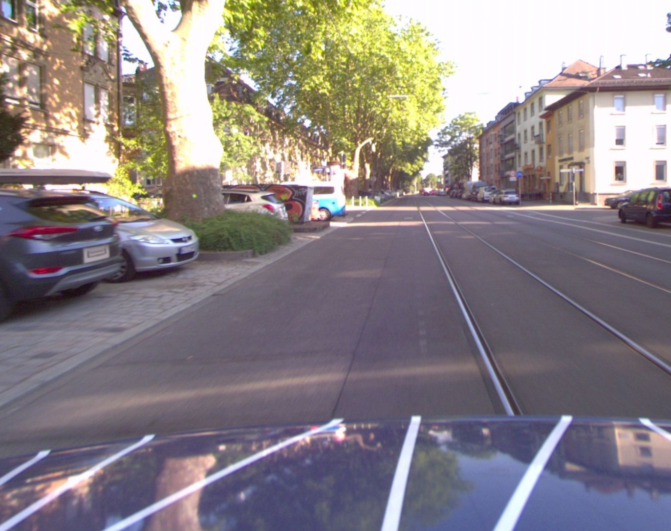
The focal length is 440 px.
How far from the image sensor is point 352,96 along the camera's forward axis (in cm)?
4288

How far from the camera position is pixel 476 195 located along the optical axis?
56889 mm

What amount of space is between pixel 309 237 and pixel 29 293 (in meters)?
11.0

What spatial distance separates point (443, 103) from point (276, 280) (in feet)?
136

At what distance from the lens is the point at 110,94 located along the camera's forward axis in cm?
2714

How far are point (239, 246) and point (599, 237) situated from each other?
10.8 metres

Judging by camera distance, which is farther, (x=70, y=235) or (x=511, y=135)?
(x=511, y=135)

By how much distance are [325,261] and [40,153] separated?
19.0 metres

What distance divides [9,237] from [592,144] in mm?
38234

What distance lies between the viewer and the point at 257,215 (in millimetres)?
12882

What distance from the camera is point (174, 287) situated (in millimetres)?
8594

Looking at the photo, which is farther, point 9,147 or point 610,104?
point 610,104

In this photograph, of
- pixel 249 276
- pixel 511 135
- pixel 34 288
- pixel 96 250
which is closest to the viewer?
pixel 34 288

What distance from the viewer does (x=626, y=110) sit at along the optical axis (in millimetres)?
31802

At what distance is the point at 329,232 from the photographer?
1880 centimetres

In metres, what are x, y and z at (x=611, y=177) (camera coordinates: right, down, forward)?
(23.26, -7.12, 33.12)

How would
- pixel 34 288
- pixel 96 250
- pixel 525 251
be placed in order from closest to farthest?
pixel 34 288, pixel 96 250, pixel 525 251

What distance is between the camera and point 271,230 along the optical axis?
1198 centimetres

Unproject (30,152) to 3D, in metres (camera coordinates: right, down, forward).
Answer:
(-13.35, -5.25, 22.39)

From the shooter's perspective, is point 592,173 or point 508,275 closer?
point 508,275

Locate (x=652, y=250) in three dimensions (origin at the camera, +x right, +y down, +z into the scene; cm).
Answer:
(807, -30, 1010)

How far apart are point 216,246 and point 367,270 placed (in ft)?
12.0

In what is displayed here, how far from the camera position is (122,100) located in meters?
26.9
